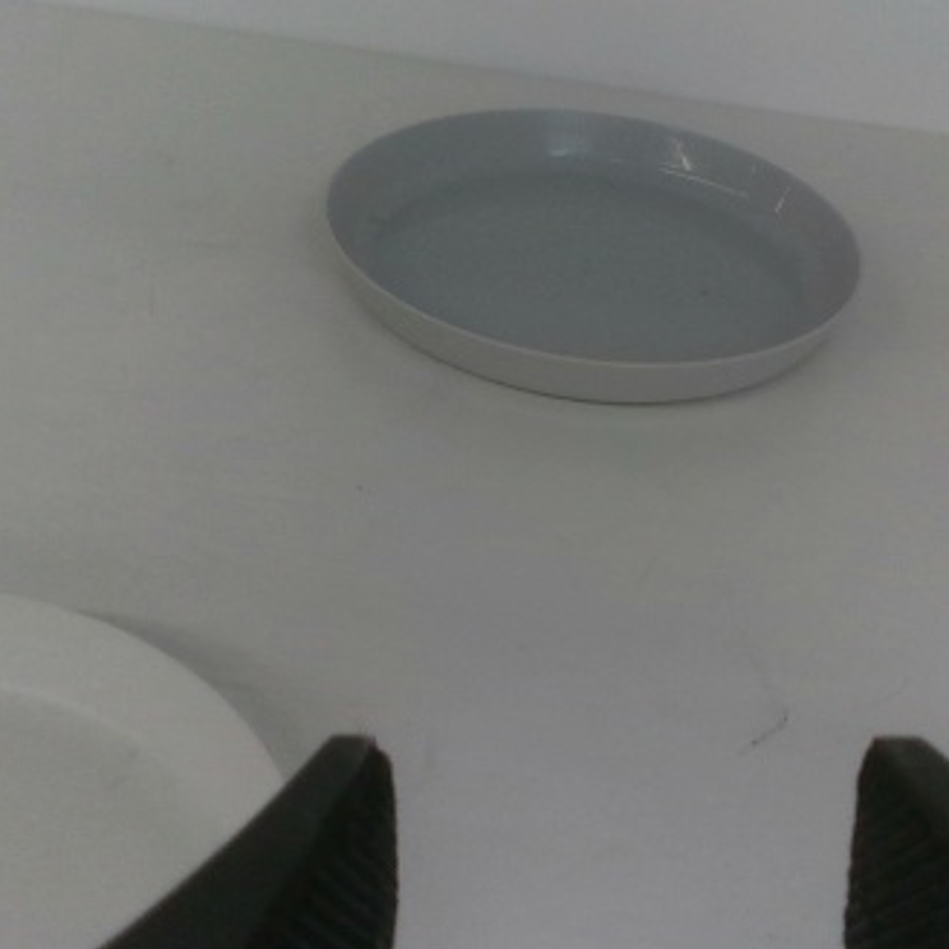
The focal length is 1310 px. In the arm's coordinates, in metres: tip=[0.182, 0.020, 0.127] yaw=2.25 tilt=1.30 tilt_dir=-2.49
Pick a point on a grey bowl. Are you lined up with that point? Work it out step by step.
Grey bowl: pixel (594, 244)
Spot straight below the gripper: below the picture
Gap right in the picture ~ 0.014 m
Gap up in the picture ~ 0.368 m
Picture right, in the arm's axes = (cos(yaw), sin(yaw)) = (cos(2.25), sin(2.25)) = (-0.628, 0.778)
Picture up, in the arm's axes = (-sin(yaw), cos(yaw)) = (-0.778, -0.628)
Move = gap right * picture right + gap up * picture up = 0.014 * (-0.628, 0.778) + 0.368 * (-0.778, -0.628) = (-0.295, -0.220) m
Goal = tip + move = (0.182, 0.020) + (-0.295, -0.220) = (-0.113, -0.200) m
Length of the move = sqrt((-0.295)**2 + (-0.220)**2) = 0.368 m
Lined up (within 0.02 m)? 0.368 >= 0.02, so no
